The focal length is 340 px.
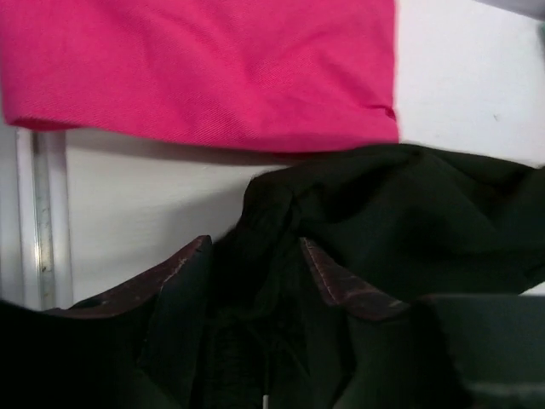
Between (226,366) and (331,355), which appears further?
(226,366)

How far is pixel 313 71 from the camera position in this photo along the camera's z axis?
29.6 centimetres

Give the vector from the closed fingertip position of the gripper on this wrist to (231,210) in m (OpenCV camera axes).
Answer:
(-0.024, -0.015, 0.133)

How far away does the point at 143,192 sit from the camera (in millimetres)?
257

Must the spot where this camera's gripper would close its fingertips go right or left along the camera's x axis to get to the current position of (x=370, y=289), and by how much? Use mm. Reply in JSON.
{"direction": "right", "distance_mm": 33}

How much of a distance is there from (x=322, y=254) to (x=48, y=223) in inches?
8.42

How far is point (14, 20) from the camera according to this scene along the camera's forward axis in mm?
208

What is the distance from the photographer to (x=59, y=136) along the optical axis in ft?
0.798

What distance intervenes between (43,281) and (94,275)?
0.032m

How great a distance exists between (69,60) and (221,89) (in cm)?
10.2

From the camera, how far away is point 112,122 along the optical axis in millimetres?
221

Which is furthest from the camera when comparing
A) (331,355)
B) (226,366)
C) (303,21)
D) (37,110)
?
(303,21)

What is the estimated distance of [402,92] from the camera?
0.380 m

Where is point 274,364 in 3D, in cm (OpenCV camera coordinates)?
(0.7, 11.9, 25.2)

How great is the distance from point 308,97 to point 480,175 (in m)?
0.236

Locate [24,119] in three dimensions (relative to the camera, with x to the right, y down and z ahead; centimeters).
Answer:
(-14.8, -5.4, 20.2)

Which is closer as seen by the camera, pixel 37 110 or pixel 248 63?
pixel 37 110

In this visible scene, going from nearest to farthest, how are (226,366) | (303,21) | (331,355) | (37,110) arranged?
(331,355)
(37,110)
(226,366)
(303,21)

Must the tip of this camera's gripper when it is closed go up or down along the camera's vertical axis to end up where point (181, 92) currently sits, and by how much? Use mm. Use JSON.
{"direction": "up", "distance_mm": 100}

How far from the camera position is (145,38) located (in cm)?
23.5

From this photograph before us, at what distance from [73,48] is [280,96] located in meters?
0.153

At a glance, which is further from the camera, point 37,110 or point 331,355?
point 37,110

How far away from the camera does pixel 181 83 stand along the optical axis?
0.243 meters

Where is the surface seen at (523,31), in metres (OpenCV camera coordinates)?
(0.384, -0.263, 0.495)

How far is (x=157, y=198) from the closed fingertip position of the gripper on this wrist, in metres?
0.139

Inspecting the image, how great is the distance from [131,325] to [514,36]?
25.02 inches

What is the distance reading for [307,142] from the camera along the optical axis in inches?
10.83
